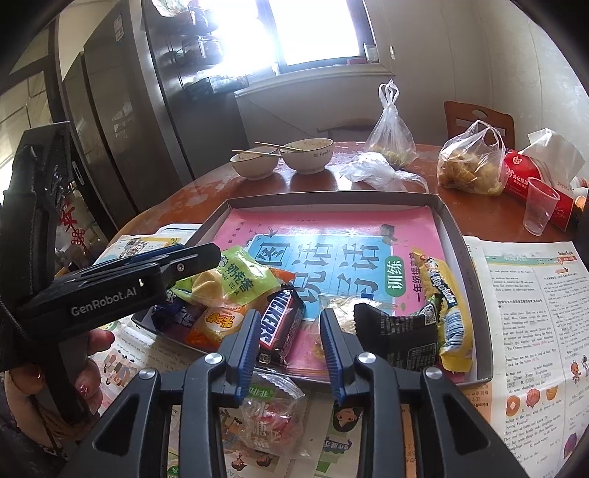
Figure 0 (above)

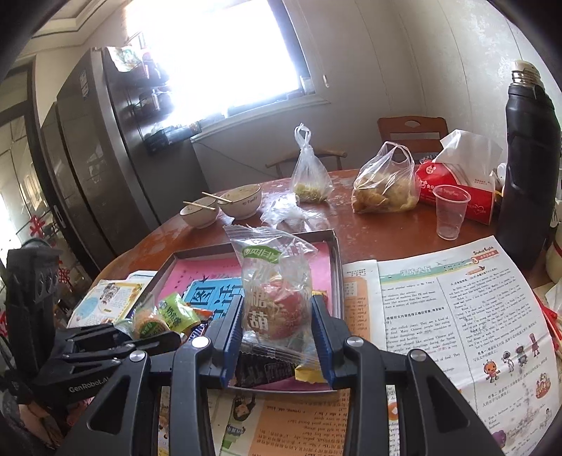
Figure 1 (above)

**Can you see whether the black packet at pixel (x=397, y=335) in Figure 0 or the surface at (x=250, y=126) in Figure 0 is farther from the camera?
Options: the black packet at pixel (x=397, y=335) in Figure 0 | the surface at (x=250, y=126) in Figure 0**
the surface at (x=250, y=126) in Figure 0

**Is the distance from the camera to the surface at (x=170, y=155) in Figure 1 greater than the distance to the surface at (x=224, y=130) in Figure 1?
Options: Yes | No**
No

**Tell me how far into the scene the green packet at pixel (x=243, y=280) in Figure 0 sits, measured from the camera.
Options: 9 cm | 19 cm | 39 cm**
19 cm

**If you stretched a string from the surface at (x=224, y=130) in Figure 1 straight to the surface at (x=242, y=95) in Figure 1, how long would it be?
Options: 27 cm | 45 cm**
27 cm

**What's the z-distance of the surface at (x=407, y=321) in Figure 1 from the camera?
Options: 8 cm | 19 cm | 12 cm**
19 cm

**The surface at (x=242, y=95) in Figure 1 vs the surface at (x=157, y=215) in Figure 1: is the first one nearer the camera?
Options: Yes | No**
No

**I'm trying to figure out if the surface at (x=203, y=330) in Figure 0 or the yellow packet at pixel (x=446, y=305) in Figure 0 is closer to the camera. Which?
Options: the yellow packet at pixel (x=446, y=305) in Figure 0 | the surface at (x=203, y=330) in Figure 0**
the yellow packet at pixel (x=446, y=305) in Figure 0

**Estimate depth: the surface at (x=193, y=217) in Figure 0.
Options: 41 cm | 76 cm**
41 cm

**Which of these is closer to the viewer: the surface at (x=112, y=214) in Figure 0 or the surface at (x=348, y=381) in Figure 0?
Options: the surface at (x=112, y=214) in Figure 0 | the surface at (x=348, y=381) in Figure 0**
the surface at (x=348, y=381) in Figure 0

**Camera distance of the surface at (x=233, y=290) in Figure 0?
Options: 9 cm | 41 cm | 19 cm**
19 cm

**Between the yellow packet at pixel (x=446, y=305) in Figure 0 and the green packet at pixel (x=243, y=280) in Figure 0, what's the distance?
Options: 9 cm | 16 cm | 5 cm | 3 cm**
16 cm

